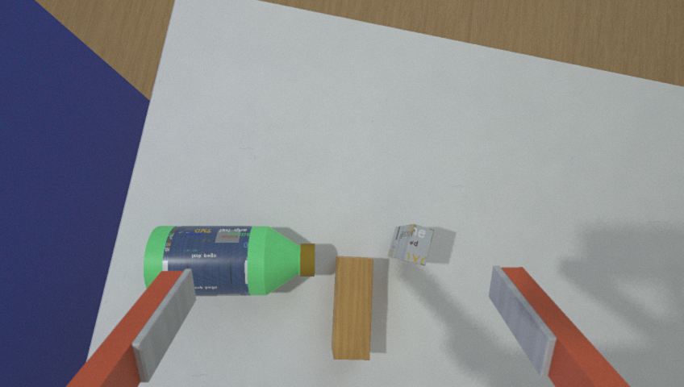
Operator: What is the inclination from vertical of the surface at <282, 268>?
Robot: 52°
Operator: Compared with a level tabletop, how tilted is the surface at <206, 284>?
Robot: 37°
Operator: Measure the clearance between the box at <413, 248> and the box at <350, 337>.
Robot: 2.1 centimeters
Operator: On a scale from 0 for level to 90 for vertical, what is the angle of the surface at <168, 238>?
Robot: 40°
